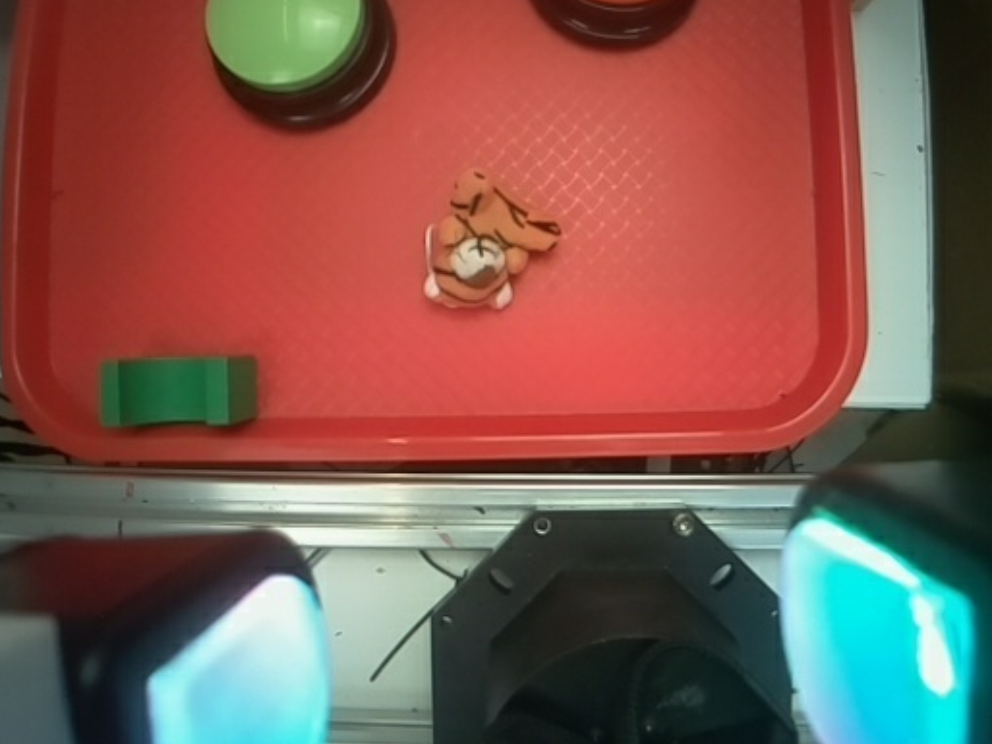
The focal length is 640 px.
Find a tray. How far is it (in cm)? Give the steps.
Pixel: (822, 163)
Endpoints: (6, 168), (859, 168)
Apparent span = 859 − 6 = 853 px
Actual span ≈ 40.5 cm
Distance from the camera = focal length × actual span / apparent span = 640 × 40.5 / 853 = 30.4 cm
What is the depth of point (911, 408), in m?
0.30
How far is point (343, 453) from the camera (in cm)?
28.3
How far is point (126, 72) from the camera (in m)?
0.30
